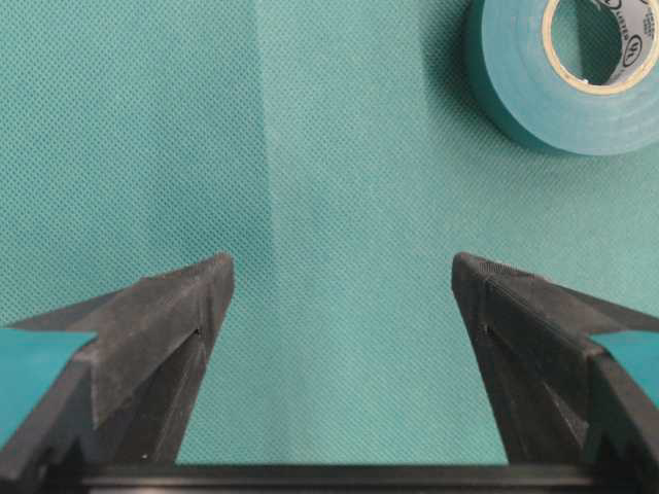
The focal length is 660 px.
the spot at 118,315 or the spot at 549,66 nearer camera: the spot at 118,315
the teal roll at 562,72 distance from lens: 19.5 centimetres
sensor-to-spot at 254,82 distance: 20.3 centimetres
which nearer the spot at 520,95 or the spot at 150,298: the spot at 150,298
